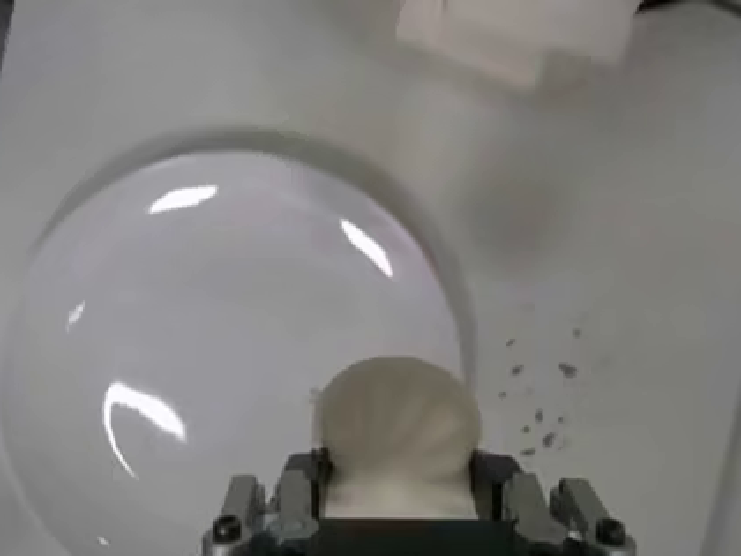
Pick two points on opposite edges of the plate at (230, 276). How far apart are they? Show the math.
Actual size ≈ 30.8 cm
Edge pixels: (23, 494), (377, 203)
Size in pixels = sqrt((377 - 23)^2 + (494 - 203)^2) = 458 px
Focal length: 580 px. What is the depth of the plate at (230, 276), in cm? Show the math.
Depth = focal length * actual size / size in pixels = 580 * 30.8 / 458 = 39.0 cm
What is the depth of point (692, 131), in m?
0.448
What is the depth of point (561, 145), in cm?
43.7
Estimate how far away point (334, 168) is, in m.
0.418
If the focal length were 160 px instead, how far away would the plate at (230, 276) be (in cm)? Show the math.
Depth = focal length * actual size / size in pixels = 160 * 30.8 / 458 = 10.8 cm
